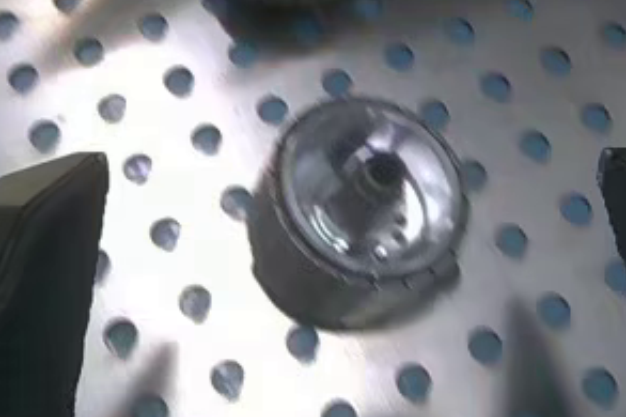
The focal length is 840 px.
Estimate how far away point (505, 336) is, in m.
0.148
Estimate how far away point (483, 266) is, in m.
0.154
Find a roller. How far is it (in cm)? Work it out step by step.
Position in the image: (357, 208)
Endpoints: (334, 330), (382, 100)
Apparent span = √((382 − 334)² + (330 − 100)²) = 235 px
True span ≈ 4.2 cm
Distance = focal length × true span / apparent span = 840 × 4.2 / 235 = 15.0 cm
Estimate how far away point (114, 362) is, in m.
0.149
